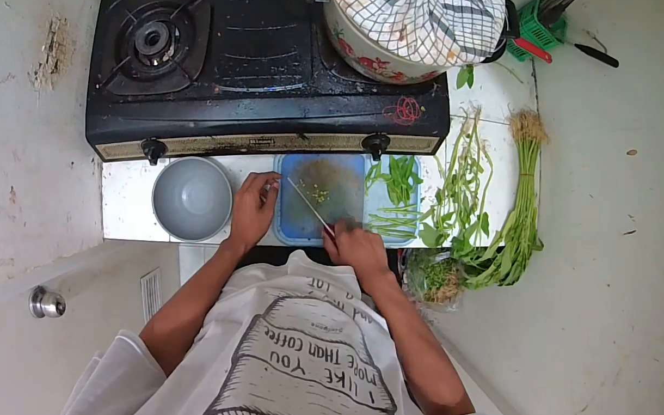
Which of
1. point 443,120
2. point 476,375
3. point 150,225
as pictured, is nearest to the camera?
point 443,120

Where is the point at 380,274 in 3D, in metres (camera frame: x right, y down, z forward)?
(0.080, 0.109, 0.538)

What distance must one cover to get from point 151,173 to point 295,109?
35.5cm

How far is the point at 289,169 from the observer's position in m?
0.658

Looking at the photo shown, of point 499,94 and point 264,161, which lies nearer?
point 264,161

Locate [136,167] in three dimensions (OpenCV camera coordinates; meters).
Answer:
(-0.424, -0.091, 0.639)

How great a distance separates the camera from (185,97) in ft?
1.728

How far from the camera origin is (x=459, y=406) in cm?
38.6

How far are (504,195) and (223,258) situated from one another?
0.663 m

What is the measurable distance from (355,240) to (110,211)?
1.789 ft

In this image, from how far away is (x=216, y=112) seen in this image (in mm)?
541

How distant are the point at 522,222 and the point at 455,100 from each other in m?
0.335

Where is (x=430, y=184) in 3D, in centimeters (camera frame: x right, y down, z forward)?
(22.1, -5.2, 72.5)

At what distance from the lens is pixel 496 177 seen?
29.64 inches

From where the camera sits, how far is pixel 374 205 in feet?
2.323

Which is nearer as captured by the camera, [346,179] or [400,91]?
[400,91]

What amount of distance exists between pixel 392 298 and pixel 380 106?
0.329 m

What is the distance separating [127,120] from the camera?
20.35 inches

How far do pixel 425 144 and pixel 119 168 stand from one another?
66.4 cm

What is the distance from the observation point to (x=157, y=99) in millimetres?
520

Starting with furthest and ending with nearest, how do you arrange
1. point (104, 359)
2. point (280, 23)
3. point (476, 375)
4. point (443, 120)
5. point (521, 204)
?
point (476, 375) → point (521, 204) → point (443, 120) → point (280, 23) → point (104, 359)

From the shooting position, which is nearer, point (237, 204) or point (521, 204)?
point (237, 204)

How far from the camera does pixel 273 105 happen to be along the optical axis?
552 mm
